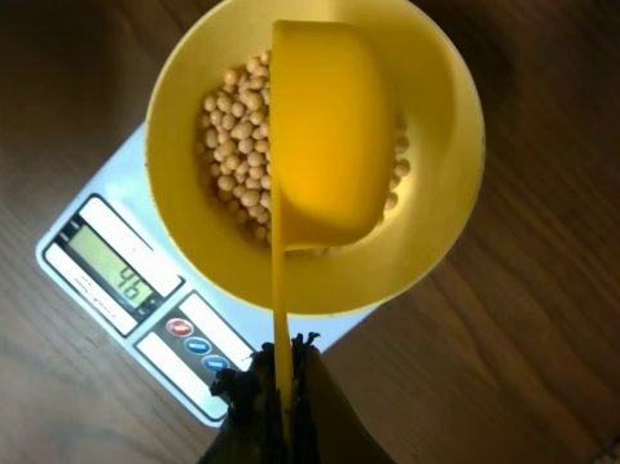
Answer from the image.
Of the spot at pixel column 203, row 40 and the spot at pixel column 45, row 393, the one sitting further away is the spot at pixel column 45, row 393.
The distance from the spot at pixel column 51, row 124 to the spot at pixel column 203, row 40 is 13 cm.
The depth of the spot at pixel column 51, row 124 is 22 cm.
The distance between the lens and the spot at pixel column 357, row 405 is 26 cm.
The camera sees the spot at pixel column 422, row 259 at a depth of 16 cm.
